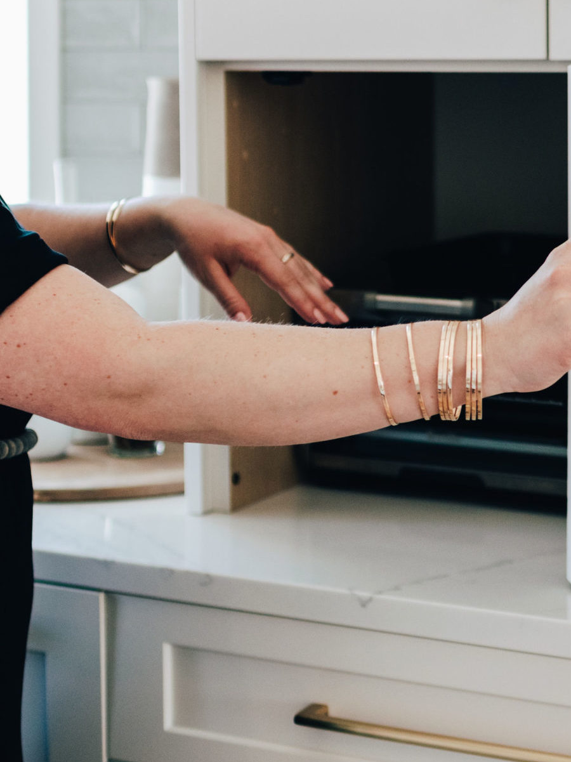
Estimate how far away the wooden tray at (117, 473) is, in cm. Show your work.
Edge pixels: (32, 474), (183, 471)
Physical span ≈ 15.8 cm
Span in the image = √((183 - 32)² + (474 - 471)²) = 151 px
Focal length ≈ 2500 px
Depth = focal length · physical span / span in the image = 2500 · 15.8 / 151 = 261.6 cm
